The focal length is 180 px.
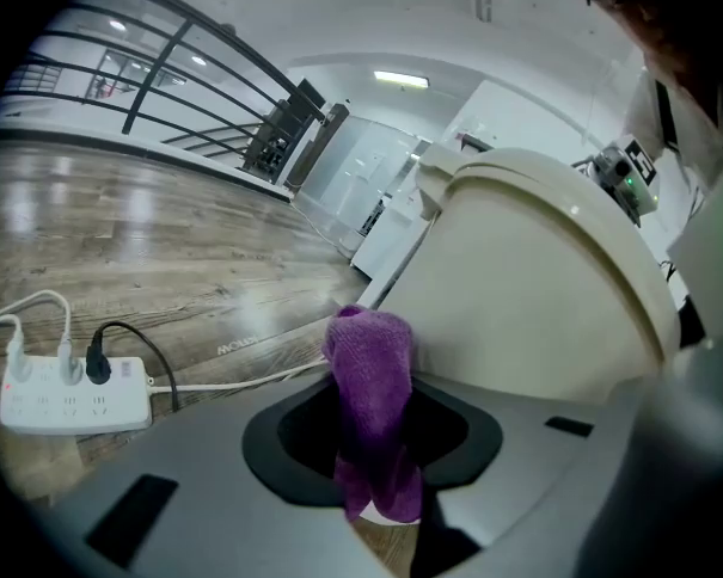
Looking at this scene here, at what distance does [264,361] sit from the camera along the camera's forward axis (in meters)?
0.305

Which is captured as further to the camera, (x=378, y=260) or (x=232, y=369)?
(x=378, y=260)

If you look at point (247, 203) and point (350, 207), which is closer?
point (247, 203)

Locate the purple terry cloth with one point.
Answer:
(371, 380)

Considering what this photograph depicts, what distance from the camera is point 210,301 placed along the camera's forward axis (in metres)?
0.326

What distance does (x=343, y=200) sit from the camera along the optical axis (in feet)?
11.580

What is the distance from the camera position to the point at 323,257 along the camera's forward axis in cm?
99.1

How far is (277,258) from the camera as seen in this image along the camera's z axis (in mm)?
667

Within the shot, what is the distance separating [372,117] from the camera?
3091 mm

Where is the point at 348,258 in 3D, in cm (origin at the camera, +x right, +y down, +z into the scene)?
(-9.6, -22.1, 129.1)

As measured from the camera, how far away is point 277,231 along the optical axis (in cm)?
92.1

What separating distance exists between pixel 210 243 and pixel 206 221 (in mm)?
172

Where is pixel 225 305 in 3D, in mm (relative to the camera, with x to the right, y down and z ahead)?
(-298, 36, 345)

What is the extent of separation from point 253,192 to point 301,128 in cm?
86.0

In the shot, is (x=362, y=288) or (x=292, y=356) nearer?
(x=292, y=356)

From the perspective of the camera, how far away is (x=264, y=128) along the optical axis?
1966mm

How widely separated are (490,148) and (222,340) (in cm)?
86.9

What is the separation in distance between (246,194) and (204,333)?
1.361 m
